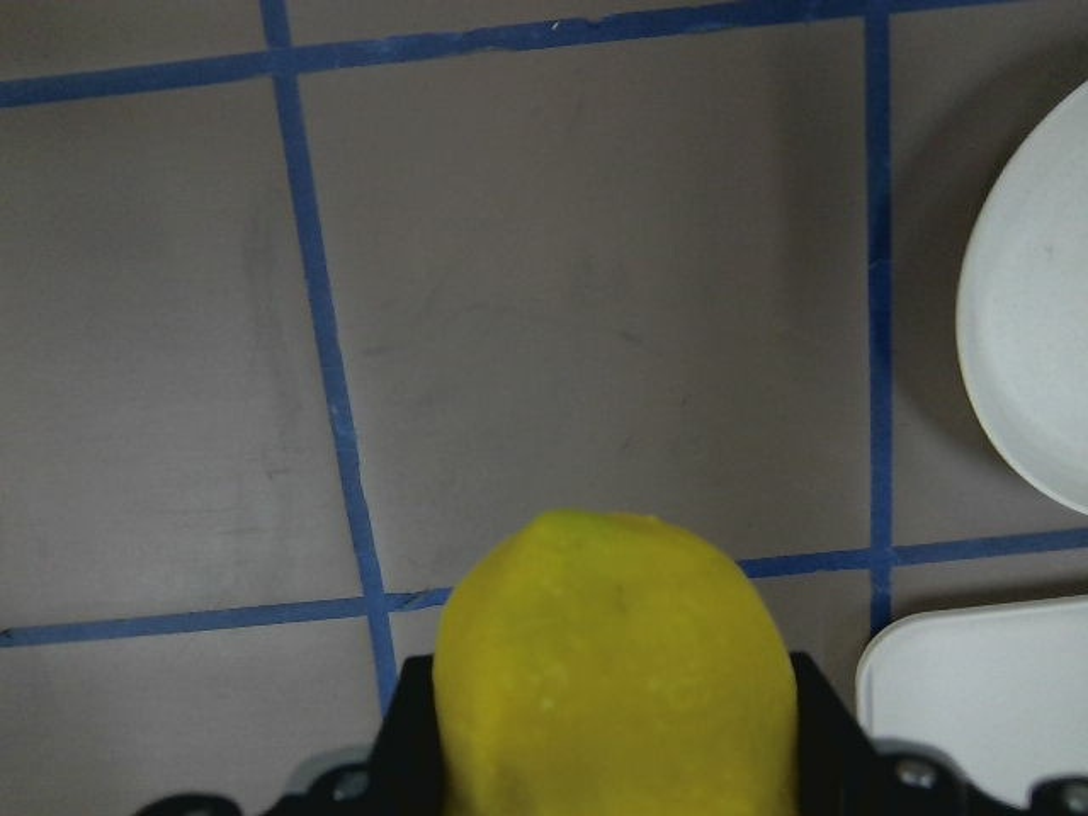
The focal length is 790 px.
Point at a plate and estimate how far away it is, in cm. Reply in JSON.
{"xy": [1022, 305], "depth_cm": 33.4}
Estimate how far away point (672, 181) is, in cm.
32.4
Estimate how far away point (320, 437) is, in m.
0.350
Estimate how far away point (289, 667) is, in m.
0.378
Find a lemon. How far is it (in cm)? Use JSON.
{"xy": [614, 672], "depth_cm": 13.5}
